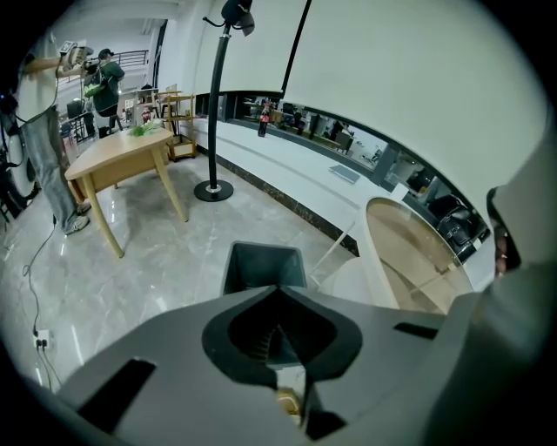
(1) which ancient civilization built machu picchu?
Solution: the inca built it, in what is now peru.
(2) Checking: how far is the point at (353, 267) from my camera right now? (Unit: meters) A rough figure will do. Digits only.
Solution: 0.46
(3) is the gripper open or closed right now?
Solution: it looks closed, or nearly so, with something small and yellowish near its tips.
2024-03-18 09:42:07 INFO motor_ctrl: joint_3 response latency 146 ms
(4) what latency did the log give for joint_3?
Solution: 146 ms
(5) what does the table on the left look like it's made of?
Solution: it looks like it's made of light-colored wood.
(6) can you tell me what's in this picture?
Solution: it's a fisheye view from a gripper in a bright room with a shiny tiled floor, showing a dark bin, a wooden table, a black pole stand, a long window ledge and a couple of people on the left.
